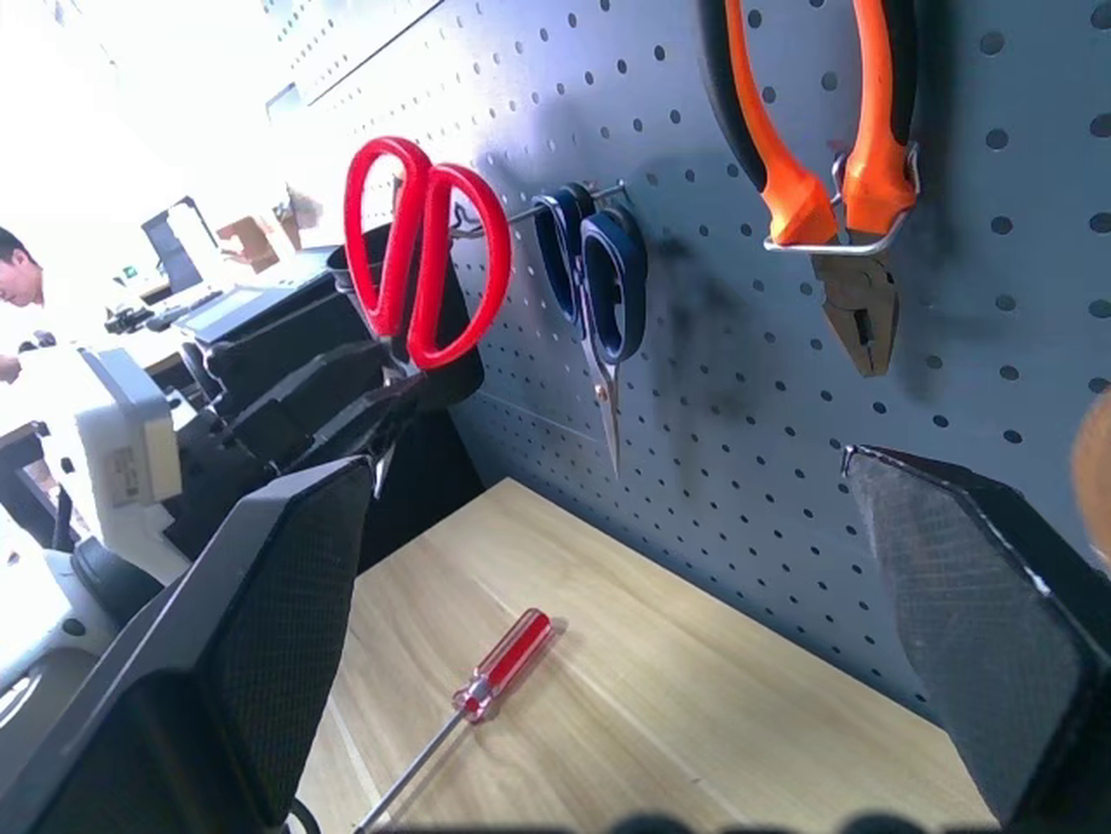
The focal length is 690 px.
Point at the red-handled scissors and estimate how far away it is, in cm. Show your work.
Pixel: (422, 209)
Edges: (427, 158), (427, 369)
Size in pixels = 369 - 158 = 211 px
True size: about 7.7 cm
Distance = focal length * true size / size in pixels = 690 * 7.7 / 211 = 25.2 cm
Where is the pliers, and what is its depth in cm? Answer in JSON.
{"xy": [877, 178], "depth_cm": 19.5}
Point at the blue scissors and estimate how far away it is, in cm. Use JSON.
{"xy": [592, 251], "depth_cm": 29.7}
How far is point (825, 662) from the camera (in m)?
0.378
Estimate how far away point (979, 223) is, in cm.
19.6
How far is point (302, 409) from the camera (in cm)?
26.7
